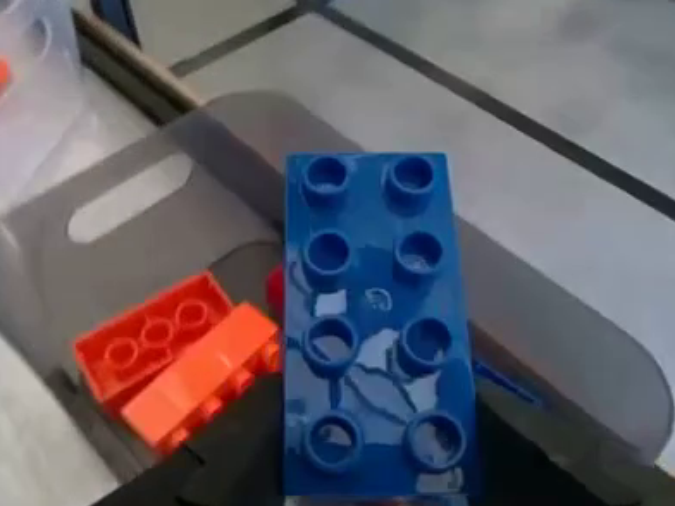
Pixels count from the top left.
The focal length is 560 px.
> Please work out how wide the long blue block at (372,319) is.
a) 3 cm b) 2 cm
a)
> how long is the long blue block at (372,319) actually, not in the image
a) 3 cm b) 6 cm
b)
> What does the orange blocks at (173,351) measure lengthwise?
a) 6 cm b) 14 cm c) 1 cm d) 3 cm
a)
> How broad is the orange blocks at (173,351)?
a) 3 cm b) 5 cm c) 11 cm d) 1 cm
a)
